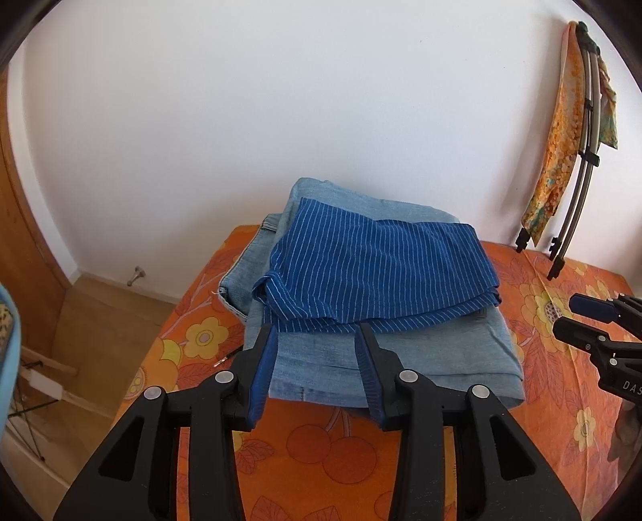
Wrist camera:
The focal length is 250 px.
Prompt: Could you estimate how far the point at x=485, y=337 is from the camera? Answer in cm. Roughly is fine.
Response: 16

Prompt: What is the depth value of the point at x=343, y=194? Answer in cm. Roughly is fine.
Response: 30

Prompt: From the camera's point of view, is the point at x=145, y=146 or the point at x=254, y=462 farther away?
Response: point at x=145, y=146

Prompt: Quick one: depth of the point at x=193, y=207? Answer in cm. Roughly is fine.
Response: 49

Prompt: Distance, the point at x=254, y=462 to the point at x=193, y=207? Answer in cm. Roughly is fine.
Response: 50

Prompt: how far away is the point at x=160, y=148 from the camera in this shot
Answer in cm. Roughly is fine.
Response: 41

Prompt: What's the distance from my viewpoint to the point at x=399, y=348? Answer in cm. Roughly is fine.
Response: 16

